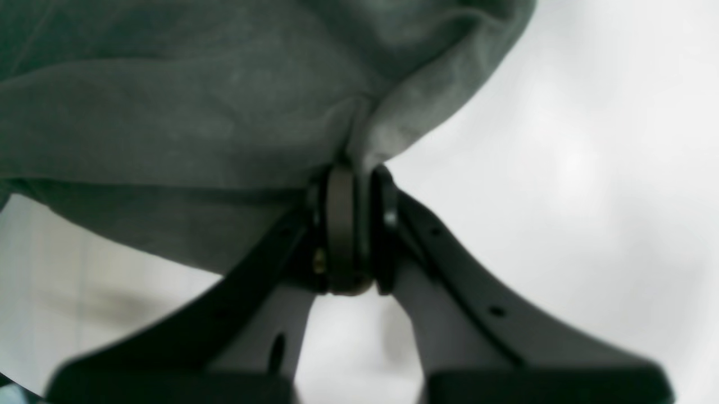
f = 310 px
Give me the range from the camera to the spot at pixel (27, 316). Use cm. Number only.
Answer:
17.7
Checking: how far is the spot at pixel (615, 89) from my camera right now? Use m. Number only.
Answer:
0.119
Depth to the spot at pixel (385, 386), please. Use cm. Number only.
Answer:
14.2
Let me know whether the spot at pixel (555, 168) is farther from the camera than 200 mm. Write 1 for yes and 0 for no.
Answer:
0
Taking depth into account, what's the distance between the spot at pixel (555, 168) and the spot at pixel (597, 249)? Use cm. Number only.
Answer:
3.9
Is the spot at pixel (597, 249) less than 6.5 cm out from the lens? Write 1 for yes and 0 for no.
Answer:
0
